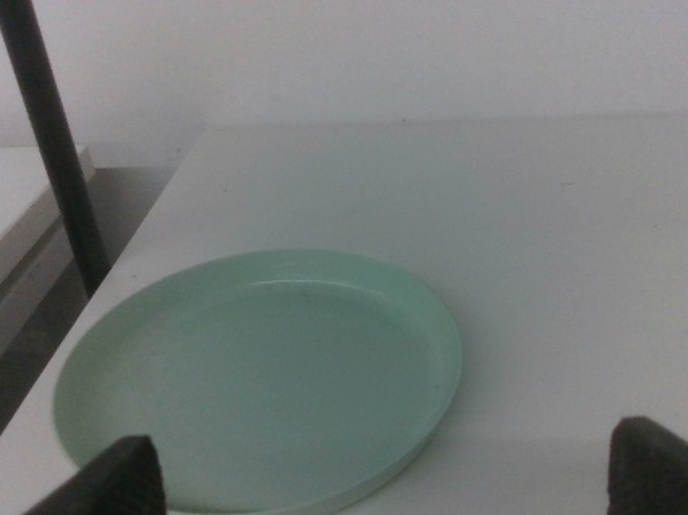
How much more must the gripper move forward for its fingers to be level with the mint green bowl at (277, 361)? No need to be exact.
Only counting the approach direction, the mint green bowl at (277, 361) is forward of the fingertip plane by 9 in.
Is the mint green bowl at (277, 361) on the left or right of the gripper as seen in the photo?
Compared with the jaws, the mint green bowl at (277, 361) is off to the left.
